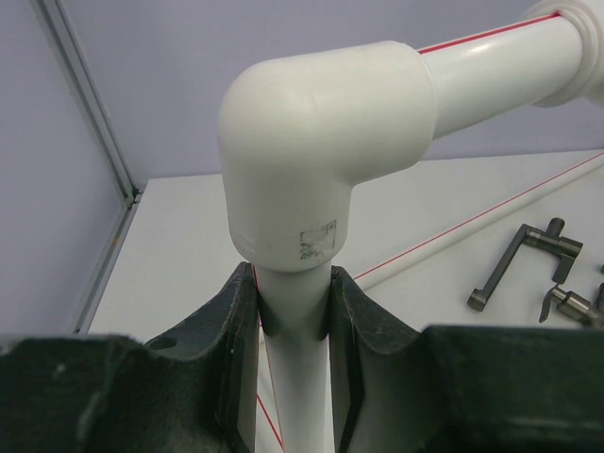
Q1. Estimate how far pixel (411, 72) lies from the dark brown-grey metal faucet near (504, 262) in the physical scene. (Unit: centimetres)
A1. ~51.6 cm

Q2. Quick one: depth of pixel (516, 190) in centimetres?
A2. ~66.4 cm

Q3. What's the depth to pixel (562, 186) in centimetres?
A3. ~66.7 cm

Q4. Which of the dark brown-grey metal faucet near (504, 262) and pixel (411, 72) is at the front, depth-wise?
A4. pixel (411, 72)

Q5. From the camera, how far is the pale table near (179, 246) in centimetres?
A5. ~58.8 cm

